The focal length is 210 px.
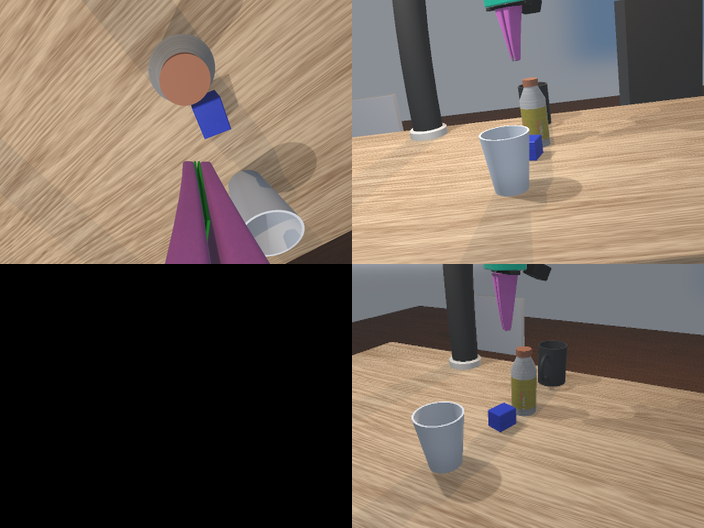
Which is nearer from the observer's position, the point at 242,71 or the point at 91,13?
the point at 91,13

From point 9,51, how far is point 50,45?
4.8cm

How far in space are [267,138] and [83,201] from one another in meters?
0.292

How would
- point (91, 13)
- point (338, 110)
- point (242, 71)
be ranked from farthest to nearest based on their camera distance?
point (338, 110), point (242, 71), point (91, 13)

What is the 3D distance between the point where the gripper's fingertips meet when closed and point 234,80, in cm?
18.6

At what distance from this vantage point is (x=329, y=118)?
279mm

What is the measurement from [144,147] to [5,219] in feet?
0.881

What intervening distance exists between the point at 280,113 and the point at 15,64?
1.079ft

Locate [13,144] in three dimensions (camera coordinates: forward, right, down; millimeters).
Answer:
(285, -222, 18)

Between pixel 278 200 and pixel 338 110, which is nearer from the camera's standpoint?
pixel 278 200

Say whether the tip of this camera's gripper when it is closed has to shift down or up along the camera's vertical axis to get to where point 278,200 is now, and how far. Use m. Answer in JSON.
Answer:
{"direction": "down", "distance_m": 0.061}

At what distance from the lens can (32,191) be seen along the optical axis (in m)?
0.318

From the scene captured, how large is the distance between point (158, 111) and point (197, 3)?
0.421 feet

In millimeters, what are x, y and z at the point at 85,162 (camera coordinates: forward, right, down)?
(299, -130, 44)

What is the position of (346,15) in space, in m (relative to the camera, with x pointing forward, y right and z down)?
(0.229, 0.187, -0.128)

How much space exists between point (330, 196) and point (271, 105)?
0.196m

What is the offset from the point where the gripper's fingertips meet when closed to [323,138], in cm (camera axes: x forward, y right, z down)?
(19.1, 19.6, -1.0)

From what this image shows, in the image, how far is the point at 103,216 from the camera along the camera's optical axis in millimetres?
343

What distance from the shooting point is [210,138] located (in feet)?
0.944

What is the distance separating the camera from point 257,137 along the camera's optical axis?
0.947 ft

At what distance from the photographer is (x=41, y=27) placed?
0.746 ft

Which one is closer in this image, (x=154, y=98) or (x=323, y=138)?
(x=154, y=98)

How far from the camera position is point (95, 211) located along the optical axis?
1.108 ft

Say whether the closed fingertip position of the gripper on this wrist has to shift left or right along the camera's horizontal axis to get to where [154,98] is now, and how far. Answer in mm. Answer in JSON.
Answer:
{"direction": "left", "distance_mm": 36}

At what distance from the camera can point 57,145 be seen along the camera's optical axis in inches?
11.30

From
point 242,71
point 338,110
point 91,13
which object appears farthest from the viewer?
point 338,110

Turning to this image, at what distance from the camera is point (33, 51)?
237mm
